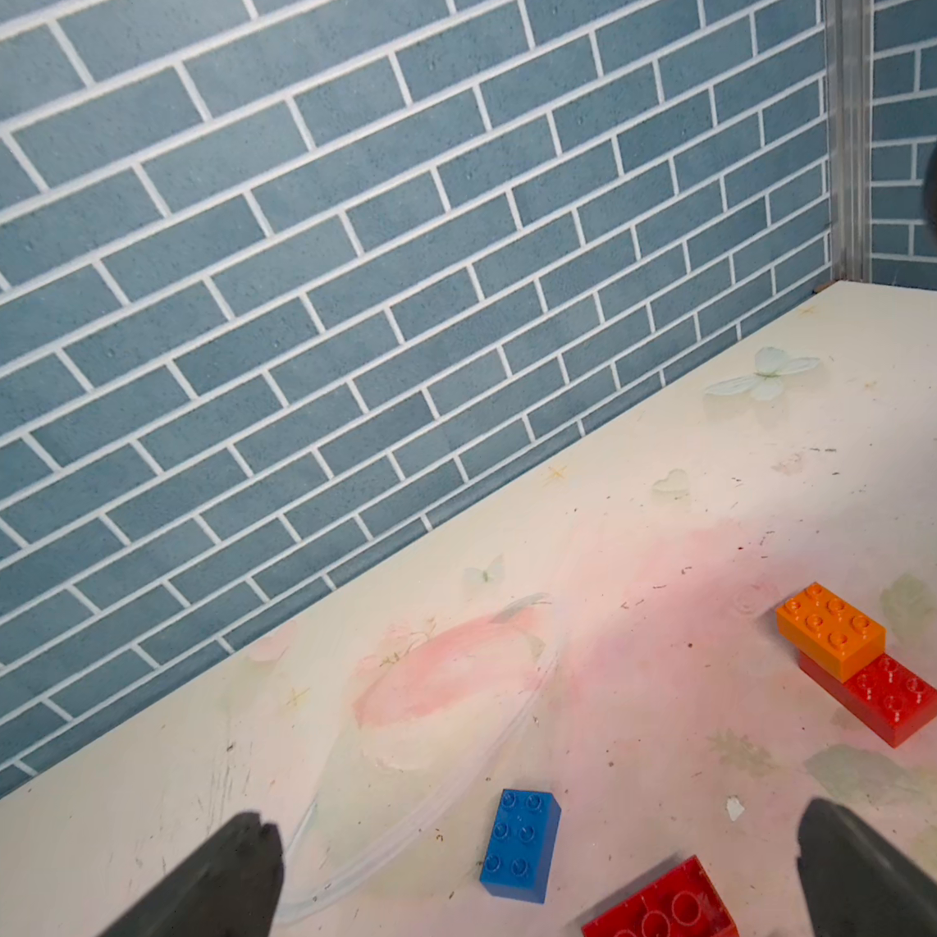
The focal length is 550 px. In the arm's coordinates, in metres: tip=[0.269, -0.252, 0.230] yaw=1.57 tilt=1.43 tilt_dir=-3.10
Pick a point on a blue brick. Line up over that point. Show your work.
Blue brick: at (519, 842)
Spot straight below the gripper: below the picture
Gap right in the picture ≈ -0.075 m
Gap up in the picture ≈ 0.097 m
Picture right, in the arm's axes = (cos(yaw), sin(yaw)) = (cos(1.57), sin(1.57)) = (0.001, 1.000)
Picture up, in the arm's axes = (-sin(yaw), cos(yaw)) = (-1.000, 0.001)
Move = gap right × picture right + gap up × picture up = -0.075 × (0.001, 1.000) + 0.097 × (-1.000, 0.001) = (-0.097, -0.075) m
New position = tip + move = (0.269, -0.252) + (-0.097, -0.075) = (0.172, -0.327) m
Length of the move = √((-0.097)² + (-0.075)²) = 0.123 m
Lined up before moving (within 0.02 m)? 0.123 ≥ 0.02, so no
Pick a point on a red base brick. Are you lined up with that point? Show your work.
Red base brick: at (887, 700)
Spot straight below the gripper: below the picture
Gap right in the picture ≈ 0.129 m
Gap up in the picture ≈ 0.130 m
Picture right, in the arm's axes = (cos(yaw), sin(yaw)) = (cos(1.57), sin(1.57)) = (0.001, 1.000)
Picture up, in the arm's axes = (-sin(yaw), cos(yaw)) = (-1.000, 0.001)
Move = gap right × picture right + gap up × picture up = 0.129 × (0.001, 1.000) + 0.130 × (-1.000, 0.001) = (-0.130, 0.129) m
New position = tip + move = (0.269, -0.252) + (-0.130, 0.129) = (0.139, -0.123) m
Length of the move = √((-0.130)² + 0.129²) = 0.183 m
Lined up (within 0.02 m)? 0.183 ≥ 0.02, so no
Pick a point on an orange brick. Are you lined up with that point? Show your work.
Orange brick: at (829, 628)
Spot straight below the gripper: below the picture
Gap right in the picture ≈ 0.113 m
Gap up in the picture ≈ 0.163 m
Picture right, in the arm's axes = (cos(yaw), sin(yaw)) = (cos(1.57), sin(1.57)) = (0.001, 1.000)
Picture up, in the arm's axes = (-sin(yaw), cos(yaw)) = (-1.000, 0.001)
Move = gap right × picture right + gap up × picture up = 0.113 × (0.001, 1.000) + 0.163 × (-1.000, 0.001) = (-0.163, 0.113) m
New position = tip + move = (0.269, -0.252) + (-0.163, 0.113) = (0.106, -0.139) m
Length of the move = √((-0.163)² + 0.113²) = 0.198 m
Lined up (within 0.02 m)? 0.198 ≥ 0.02, so no
